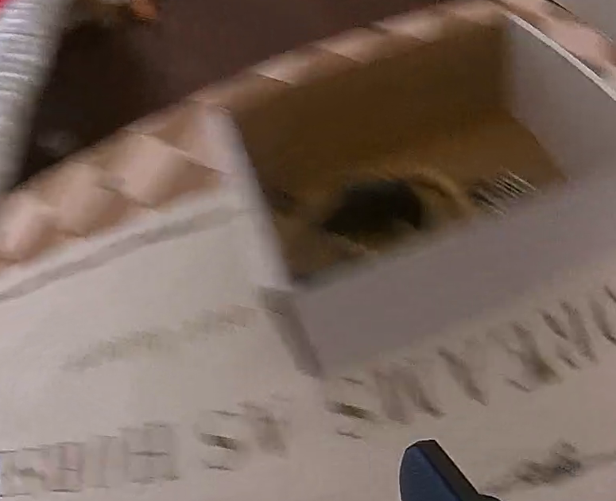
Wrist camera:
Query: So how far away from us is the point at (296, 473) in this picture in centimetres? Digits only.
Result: 19.1
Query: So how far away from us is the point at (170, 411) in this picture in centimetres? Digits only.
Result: 22.0
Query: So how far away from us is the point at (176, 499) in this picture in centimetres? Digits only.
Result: 19.2
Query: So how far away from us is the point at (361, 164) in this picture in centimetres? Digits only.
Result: 28.7
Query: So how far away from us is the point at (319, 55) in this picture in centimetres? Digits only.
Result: 38.1
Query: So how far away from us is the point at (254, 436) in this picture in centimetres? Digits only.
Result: 20.5
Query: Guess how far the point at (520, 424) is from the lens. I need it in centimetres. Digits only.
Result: 18.3
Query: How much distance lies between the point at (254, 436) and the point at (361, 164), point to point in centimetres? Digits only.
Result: 16.6
